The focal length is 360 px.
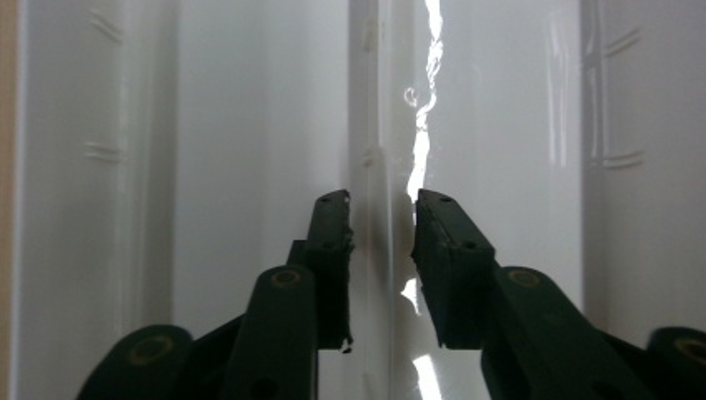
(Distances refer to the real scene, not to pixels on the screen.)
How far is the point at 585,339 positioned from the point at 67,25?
14.5 cm

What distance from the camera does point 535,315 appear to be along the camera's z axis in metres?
0.060

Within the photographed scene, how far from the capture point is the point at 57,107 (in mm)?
100

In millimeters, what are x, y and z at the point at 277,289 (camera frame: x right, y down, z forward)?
(-14, 17, 68)

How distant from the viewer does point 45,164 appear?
9.7 cm

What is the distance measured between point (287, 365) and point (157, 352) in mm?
20

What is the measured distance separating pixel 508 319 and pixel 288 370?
1.50 inches

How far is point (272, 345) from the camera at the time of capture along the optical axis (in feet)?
0.180

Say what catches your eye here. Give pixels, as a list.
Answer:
- thin translucent divider [378, 125]

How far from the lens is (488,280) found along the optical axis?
7.4 cm

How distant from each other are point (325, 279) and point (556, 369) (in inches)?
1.75

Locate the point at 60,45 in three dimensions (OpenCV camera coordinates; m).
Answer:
(-0.082, -0.043, 0.101)

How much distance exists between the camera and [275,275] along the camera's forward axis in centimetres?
7.1

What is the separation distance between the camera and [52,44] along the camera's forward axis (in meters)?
0.098

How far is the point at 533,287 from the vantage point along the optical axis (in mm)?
68
